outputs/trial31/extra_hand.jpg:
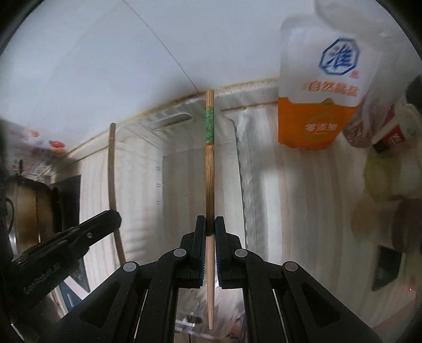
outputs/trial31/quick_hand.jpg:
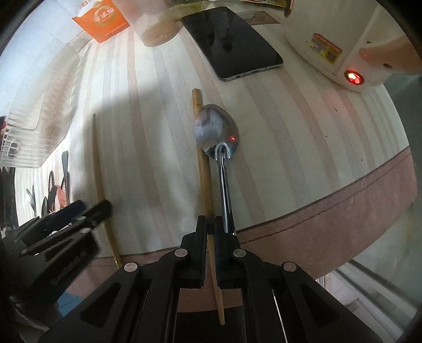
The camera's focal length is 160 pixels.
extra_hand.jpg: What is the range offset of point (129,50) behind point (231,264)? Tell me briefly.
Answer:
The range offset of point (129,50) beyond point (231,264) is 2.0 in.
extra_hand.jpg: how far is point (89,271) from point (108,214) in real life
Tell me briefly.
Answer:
As the crow flies, point (108,214) to point (89,271) is 17.7 in.
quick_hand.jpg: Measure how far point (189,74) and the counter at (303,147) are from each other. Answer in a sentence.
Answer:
Measured point to point, point (189,74) and the counter at (303,147) are 5.1 in apart.
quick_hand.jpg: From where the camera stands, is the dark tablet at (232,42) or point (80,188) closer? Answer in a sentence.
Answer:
Between the dark tablet at (232,42) and point (80,188), the one closer to the camera is the dark tablet at (232,42).
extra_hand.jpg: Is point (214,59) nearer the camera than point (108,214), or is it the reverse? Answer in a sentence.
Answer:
In the comparison between point (214,59) and point (108,214), the closer to the camera is point (108,214).
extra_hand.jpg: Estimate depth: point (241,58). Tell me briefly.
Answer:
Point (241,58) appears at a camera distance of 6.2 in.
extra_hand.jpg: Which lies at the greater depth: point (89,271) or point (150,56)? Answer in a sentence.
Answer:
Between point (89,271) and point (150,56), the more distant from the lens is point (89,271).
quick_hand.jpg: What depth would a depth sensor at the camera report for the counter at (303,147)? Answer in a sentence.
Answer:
From the lens, the counter at (303,147) is about 4.6 in away.
